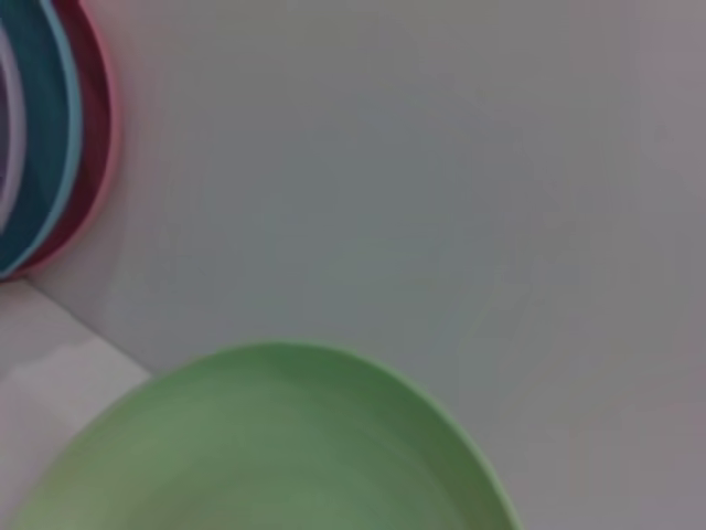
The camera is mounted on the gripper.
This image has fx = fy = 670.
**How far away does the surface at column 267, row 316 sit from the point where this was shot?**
373 mm

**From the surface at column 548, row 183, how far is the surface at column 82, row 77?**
247 mm

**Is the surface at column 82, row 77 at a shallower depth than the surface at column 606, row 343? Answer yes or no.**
no

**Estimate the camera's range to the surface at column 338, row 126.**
333 mm

